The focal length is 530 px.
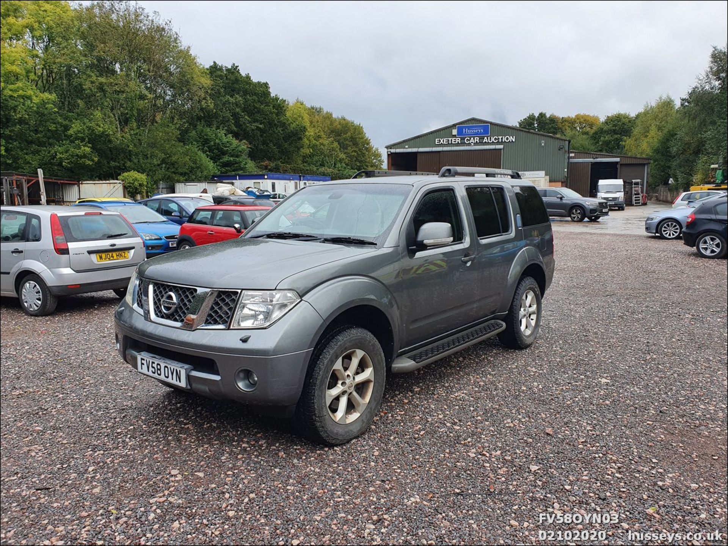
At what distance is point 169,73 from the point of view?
47750 mm

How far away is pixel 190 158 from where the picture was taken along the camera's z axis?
47781mm

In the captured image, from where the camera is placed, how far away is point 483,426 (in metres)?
3.93

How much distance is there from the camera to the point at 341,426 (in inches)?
140

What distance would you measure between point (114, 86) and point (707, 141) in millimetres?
46179

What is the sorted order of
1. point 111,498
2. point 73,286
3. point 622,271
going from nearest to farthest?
1. point 111,498
2. point 73,286
3. point 622,271

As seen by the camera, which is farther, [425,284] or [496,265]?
[496,265]

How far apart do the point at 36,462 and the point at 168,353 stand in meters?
1.09

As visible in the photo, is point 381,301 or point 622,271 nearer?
point 381,301

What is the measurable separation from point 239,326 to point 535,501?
1.98 m

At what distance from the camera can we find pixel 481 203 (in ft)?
17.1

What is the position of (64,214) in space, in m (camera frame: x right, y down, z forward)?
(-4.36, -0.86, 7.75)

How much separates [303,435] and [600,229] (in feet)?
71.0

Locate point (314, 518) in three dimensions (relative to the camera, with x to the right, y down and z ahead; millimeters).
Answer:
(-264, 1301, 2811)

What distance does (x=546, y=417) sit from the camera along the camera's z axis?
411 centimetres

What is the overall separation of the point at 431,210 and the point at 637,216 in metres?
31.1

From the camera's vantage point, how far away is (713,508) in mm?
2926

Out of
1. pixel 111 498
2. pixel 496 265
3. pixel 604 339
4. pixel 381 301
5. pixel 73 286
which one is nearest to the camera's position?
pixel 111 498

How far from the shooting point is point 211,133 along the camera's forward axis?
5706 cm

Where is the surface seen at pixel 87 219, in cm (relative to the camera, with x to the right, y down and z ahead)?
(-413, -80, 795)

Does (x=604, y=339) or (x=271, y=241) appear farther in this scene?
(x=604, y=339)

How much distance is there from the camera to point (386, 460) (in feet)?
11.2

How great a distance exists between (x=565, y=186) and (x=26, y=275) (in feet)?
152
